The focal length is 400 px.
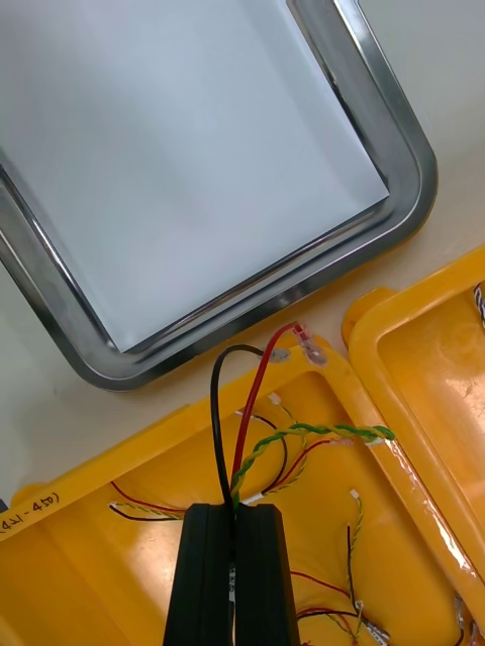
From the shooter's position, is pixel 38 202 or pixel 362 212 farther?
pixel 38 202

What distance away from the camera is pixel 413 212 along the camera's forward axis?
22.4 cm

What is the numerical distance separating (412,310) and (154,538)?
267 millimetres

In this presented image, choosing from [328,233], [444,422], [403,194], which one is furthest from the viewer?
[444,422]

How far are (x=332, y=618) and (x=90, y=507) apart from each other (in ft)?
0.698

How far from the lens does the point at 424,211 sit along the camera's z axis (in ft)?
0.730

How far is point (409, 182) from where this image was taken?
228mm

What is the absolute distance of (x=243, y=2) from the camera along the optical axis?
238 mm

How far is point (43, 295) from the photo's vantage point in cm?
26.0

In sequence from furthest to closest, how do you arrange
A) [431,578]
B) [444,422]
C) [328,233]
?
1. [431,578]
2. [444,422]
3. [328,233]

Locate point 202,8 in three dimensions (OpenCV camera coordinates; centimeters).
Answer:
(-1.9, -19.2, 24.1)

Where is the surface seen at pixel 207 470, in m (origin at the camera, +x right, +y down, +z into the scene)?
(-0.020, 0.113, 0.303)

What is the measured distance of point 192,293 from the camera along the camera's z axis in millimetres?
276

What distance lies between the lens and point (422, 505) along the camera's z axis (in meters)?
0.224

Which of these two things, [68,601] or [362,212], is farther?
[68,601]

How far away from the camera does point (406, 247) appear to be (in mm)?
259

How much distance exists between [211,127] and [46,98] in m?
0.112

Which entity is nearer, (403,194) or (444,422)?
(403,194)

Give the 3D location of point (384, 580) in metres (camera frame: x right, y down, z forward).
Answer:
(0.117, 0.201, 0.306)

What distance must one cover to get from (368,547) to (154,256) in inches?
10.64

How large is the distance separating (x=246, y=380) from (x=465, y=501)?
0.472ft

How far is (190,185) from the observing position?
262 mm

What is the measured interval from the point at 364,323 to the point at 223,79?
175 mm
